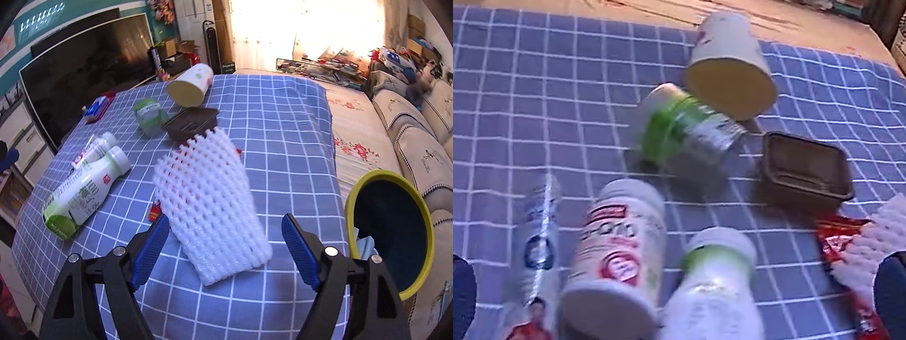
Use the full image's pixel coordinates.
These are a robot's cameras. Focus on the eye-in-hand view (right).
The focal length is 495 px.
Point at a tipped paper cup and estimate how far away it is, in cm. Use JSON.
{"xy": [728, 67], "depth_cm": 39.2}
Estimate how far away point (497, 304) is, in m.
0.236
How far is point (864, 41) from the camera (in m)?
2.300
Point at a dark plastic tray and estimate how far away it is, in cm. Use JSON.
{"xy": [804, 171], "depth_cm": 35.4}
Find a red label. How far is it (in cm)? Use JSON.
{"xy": [616, 260], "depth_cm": 22.5}
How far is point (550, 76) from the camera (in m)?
0.414
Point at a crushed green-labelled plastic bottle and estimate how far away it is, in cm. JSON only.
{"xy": [686, 132], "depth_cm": 32.7}
